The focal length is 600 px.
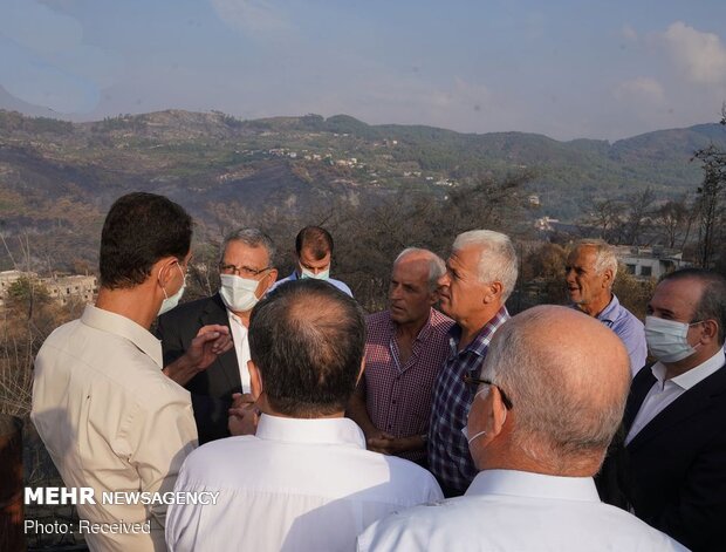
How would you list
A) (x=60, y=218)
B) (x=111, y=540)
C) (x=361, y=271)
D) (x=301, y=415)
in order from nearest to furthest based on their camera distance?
(x=301, y=415) → (x=111, y=540) → (x=361, y=271) → (x=60, y=218)

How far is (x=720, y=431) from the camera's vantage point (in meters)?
2.59

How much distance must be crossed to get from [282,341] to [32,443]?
459cm

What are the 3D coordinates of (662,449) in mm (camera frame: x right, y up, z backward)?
(1354, -784, -2703)

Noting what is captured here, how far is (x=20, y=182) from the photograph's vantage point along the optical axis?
42656mm

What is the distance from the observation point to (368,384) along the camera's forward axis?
3.56 m

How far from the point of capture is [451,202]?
32.6 meters

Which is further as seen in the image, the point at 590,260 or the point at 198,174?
the point at 198,174

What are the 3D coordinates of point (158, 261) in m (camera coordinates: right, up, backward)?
(-0.76, 0.05, -2.23)

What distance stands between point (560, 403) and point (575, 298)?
365 cm

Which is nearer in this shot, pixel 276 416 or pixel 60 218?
pixel 276 416

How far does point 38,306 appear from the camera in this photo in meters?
6.42

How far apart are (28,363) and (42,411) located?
3101 millimetres

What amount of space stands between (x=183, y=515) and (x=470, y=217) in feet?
96.0

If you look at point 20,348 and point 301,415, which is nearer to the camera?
point 301,415

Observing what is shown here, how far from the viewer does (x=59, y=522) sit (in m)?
3.70

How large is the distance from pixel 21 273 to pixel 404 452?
376cm

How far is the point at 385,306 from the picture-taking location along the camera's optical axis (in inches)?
629

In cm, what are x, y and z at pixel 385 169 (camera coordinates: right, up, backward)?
(292, 1363, -7638)

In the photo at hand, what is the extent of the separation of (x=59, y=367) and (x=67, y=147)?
3039 inches

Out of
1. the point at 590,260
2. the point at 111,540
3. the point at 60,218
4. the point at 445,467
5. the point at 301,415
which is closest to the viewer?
the point at 301,415

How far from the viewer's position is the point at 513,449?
4.69ft

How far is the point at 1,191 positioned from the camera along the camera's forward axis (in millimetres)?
37344
